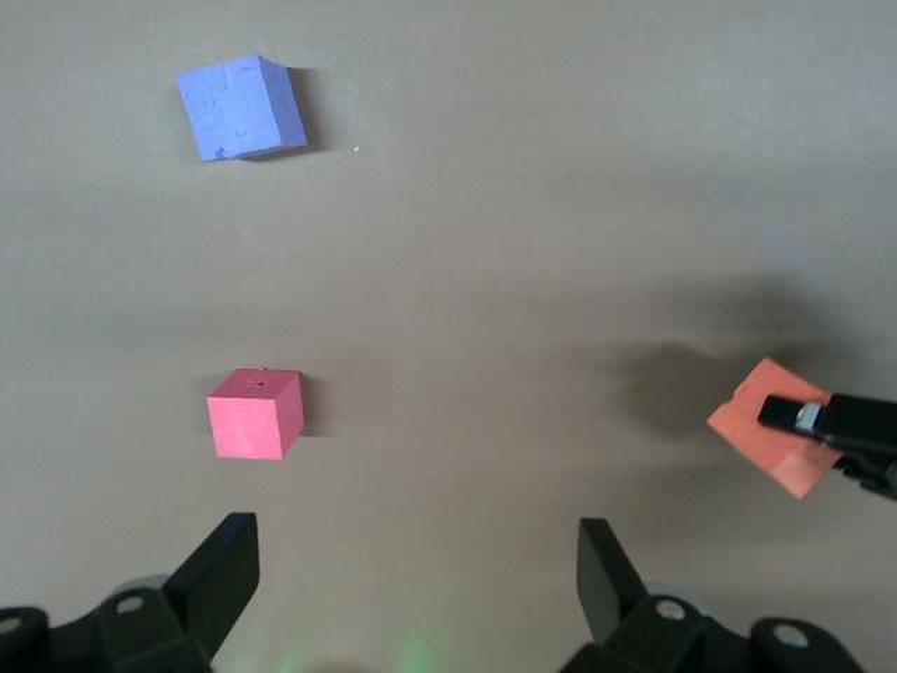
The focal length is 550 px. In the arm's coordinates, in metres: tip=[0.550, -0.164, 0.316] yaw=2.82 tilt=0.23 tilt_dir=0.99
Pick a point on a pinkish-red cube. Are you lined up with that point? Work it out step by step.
Pinkish-red cube: at (257, 419)
Spot straight below the gripper: (463, 298)
Error right in the picture ≈ -0.175 m
Error up in the picture ≈ -0.092 m
Picture right, in the arm's axes = (cos(yaw), sin(yaw)) = (cos(2.82), sin(2.82)) = (-0.949, 0.316)
Picture up, in the arm's axes = (-sin(yaw), cos(yaw)) = (-0.316, -0.949)
Move = error right × picture right + error up × picture up = -0.175 × (-0.949, 0.316) + (-0.092) × (-0.316, -0.949) = (0.195, 0.032) m
Goal = tip + move = (0.550, -0.164) + (0.195, 0.032) = (0.745, -0.132) m
Length of the move = √(0.195² + 0.032²) = 0.198 m
Lined up (within 0.02 m)? 0.198 ≥ 0.02, so no
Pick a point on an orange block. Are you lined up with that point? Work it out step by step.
Orange block: at (795, 461)
Spot straight below the gripper: (463, 298)
Error right in the picture ≈ 0.220 m
Error up in the picture ≈ -0.076 m
Picture right, in the arm's axes = (cos(yaw), sin(yaw)) = (cos(2.82), sin(2.82)) = (-0.949, 0.316)
Picture up, in the arm's axes = (-sin(yaw), cos(yaw)) = (-0.316, -0.949)
Move = error right × picture right + error up × picture up = 0.220 × (-0.949, 0.316) + (-0.076) × (-0.316, -0.949) = (-0.185, 0.142) m
Goal = tip + move = (0.550, -0.164) + (-0.185, 0.142) = (0.365, -0.022) m
Length of the move = √((-0.185)² + 0.142²) = 0.233 m
Lined up (within 0.02 m)? 0.233 ≥ 0.02, so no
